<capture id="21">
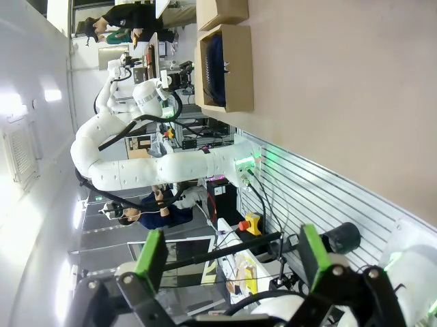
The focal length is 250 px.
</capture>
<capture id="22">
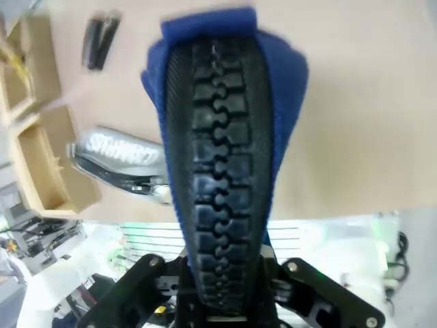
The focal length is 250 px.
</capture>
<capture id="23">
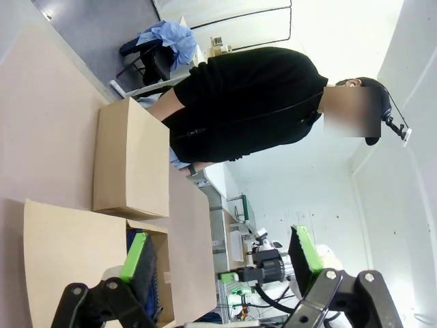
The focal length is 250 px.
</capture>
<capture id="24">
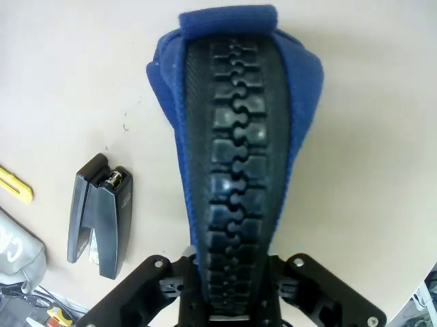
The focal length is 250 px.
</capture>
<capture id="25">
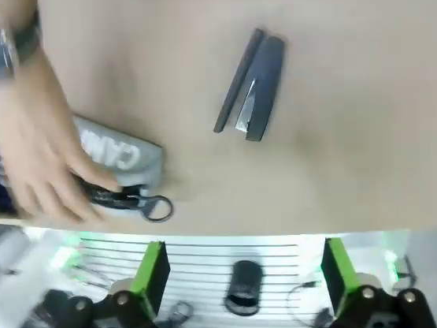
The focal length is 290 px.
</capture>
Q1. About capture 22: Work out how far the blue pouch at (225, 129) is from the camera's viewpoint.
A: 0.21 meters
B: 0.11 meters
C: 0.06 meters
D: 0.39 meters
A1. C

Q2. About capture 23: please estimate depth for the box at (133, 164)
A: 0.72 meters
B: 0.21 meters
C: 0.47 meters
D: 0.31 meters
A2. C

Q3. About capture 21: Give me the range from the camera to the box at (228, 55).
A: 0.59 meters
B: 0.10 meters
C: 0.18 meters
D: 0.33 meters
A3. A

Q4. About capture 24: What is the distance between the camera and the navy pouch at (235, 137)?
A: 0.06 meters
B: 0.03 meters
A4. A

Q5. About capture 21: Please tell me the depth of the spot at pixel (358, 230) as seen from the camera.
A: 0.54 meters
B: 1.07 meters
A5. A

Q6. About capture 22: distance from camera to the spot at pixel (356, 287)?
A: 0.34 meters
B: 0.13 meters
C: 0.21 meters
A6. A

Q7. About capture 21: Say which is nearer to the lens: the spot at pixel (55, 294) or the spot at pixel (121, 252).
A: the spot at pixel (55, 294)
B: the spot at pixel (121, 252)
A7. A

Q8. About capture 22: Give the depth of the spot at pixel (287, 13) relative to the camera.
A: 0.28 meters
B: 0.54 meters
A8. A

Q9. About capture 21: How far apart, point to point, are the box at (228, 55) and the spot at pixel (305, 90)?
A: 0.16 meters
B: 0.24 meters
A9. B

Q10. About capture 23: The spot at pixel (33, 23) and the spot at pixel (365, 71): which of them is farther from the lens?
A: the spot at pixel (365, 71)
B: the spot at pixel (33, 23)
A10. A

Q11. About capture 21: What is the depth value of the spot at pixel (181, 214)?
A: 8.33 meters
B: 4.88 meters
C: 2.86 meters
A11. C

